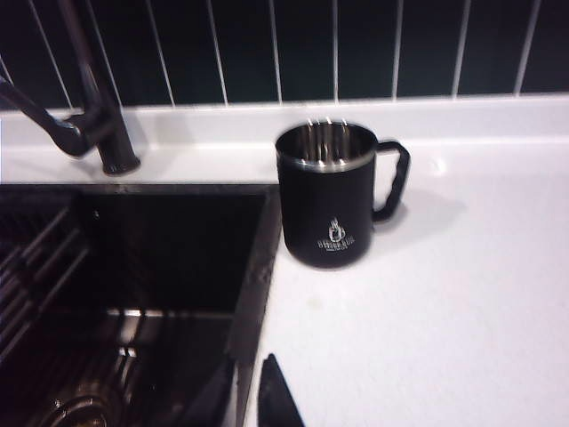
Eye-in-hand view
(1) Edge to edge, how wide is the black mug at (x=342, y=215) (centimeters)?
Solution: 11.4 centimeters
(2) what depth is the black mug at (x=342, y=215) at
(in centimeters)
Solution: 32.8 centimeters
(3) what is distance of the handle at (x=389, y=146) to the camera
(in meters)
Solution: 0.344 meters
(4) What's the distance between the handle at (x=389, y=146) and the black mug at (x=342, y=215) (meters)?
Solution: 0.074 meters
